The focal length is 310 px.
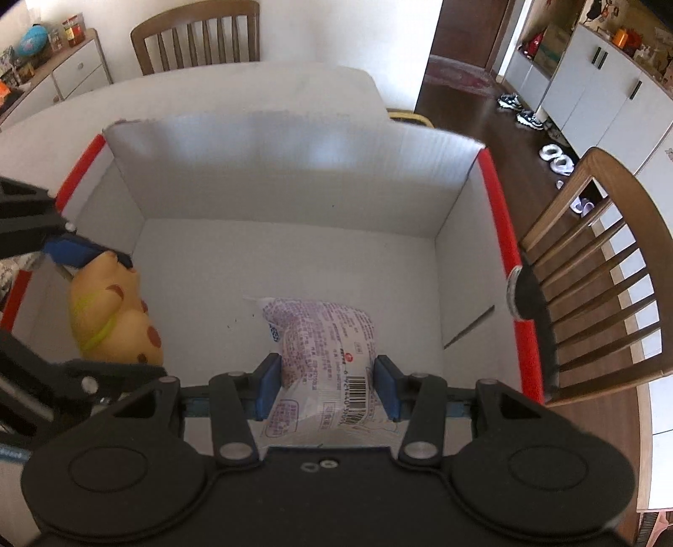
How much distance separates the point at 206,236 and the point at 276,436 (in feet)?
0.585

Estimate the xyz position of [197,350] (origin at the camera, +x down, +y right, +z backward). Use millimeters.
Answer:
(40, -89, -196)

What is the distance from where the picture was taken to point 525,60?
1.487 m

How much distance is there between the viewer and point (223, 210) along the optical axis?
0.237 meters

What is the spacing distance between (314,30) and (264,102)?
0.747 m

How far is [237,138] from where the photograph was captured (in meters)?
0.179

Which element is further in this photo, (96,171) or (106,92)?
(106,92)

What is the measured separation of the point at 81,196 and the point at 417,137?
232 mm

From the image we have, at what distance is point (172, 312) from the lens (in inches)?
8.18

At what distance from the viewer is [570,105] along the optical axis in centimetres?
120.2

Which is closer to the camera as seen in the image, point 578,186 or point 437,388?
point 437,388

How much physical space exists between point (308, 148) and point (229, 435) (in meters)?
0.174

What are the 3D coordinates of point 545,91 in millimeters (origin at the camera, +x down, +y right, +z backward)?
(-1314, 1429, -1402)

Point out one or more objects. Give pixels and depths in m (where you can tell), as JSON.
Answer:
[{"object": "toy", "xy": [113, 316]}, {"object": "packet", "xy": [324, 336], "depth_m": 0.128}]

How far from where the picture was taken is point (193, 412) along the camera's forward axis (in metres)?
0.081

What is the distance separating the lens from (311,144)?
7.20 inches

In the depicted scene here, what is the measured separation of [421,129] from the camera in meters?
0.163

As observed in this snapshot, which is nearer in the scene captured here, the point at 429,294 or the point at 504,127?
the point at 429,294
